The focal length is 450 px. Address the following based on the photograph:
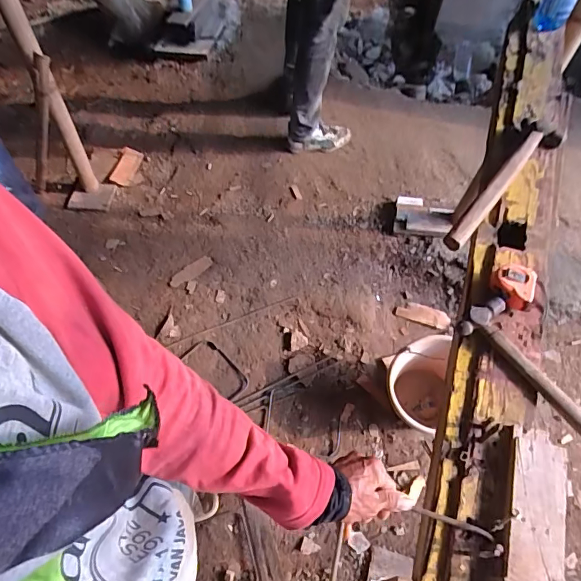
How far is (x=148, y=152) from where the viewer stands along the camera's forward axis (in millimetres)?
2450

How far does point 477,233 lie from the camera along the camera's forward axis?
30.35 inches

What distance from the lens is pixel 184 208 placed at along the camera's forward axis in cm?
218.6

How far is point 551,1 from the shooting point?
1.028m

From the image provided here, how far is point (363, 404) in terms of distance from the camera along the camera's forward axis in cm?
145.7

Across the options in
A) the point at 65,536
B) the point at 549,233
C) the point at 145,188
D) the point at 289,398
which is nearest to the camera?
the point at 65,536

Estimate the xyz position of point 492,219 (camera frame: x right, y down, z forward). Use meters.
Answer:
(0.337, -0.110, 0.784)

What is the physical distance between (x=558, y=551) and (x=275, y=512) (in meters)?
0.333

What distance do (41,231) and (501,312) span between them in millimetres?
606

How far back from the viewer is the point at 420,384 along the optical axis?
141.6cm

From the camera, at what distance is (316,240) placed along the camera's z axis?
6.073ft

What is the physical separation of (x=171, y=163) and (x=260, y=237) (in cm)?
81.2

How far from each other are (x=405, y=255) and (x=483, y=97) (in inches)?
50.38

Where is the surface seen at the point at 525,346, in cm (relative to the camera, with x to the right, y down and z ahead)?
(33.4, 8.5, 64.1)

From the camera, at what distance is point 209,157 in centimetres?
238.7

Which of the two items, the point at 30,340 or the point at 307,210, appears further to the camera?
the point at 307,210

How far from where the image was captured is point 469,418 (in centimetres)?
58.7

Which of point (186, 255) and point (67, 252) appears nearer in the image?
point (67, 252)

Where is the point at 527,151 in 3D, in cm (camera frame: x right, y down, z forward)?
(41.6, -23.5, 84.5)

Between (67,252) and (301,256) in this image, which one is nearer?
(67,252)

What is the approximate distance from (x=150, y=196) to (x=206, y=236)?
40.4 cm

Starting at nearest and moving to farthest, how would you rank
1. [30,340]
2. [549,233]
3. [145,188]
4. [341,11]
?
[30,340]
[549,233]
[341,11]
[145,188]

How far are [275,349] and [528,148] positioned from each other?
38.62 inches
